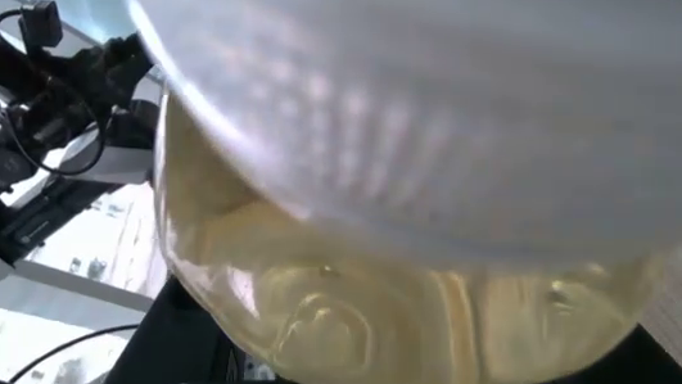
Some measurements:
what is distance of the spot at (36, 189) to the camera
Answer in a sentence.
The camera's distance to the spot at (36, 189) comes out to 525 mm.
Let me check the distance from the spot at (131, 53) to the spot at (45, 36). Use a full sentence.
Measured in 3D, the distance from the spot at (131, 53) to the spot at (45, 36) is 86 mm.
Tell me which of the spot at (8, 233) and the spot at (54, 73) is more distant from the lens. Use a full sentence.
Of the spot at (8, 233) and the spot at (54, 73), the one farther from the camera is the spot at (8, 233).
